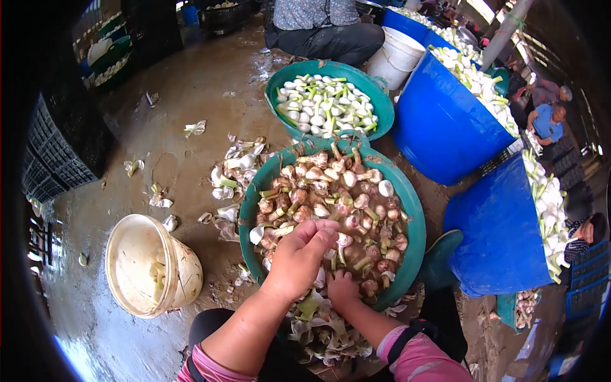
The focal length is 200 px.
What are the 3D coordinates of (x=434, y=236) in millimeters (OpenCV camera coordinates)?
(498, 182, 779)

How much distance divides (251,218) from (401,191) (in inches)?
19.12

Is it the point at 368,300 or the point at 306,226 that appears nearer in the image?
the point at 306,226

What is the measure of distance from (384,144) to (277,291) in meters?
0.928

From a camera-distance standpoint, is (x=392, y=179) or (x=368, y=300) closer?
(x=368, y=300)

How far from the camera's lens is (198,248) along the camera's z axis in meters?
0.571

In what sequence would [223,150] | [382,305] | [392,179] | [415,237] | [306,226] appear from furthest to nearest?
[223,150], [392,179], [415,237], [382,305], [306,226]

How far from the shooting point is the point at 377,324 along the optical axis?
0.333 meters

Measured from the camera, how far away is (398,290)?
0.477 meters

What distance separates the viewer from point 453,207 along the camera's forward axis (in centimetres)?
75.3

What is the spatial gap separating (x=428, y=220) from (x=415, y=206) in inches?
10.84

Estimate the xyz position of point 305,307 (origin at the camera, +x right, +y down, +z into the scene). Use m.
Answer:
(-0.044, 0.268, 0.422)

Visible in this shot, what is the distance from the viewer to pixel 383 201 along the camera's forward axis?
0.637 metres

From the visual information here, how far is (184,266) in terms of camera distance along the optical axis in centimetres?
40.0

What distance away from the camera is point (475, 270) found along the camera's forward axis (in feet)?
1.822

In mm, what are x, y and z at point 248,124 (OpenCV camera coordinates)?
(-350, -333, 825)

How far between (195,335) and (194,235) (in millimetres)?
453

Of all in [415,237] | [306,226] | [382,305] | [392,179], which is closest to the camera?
[306,226]

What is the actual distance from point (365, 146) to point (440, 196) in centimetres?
50.2

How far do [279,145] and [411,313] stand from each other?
875mm

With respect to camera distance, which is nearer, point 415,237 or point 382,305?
point 382,305

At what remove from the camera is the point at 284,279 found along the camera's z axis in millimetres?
189

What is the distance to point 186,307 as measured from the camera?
46.6 centimetres
